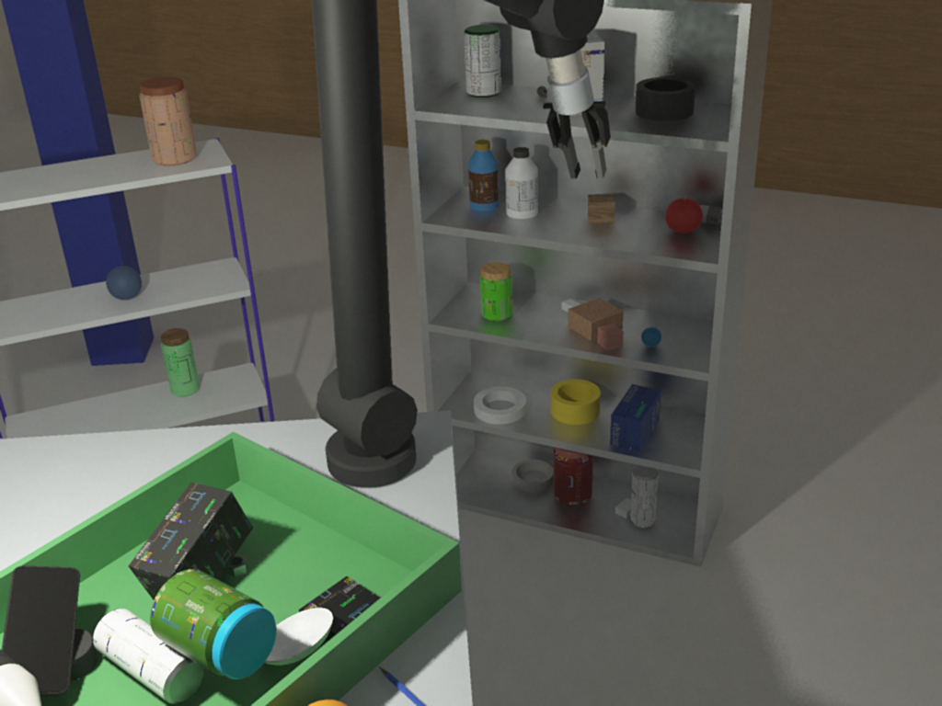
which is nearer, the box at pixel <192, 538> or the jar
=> jar
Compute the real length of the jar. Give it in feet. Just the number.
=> 0.4
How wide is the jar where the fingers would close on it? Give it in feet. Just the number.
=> 0.3
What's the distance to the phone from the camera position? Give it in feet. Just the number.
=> 4.0
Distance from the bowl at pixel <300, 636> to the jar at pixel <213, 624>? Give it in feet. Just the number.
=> 0.5
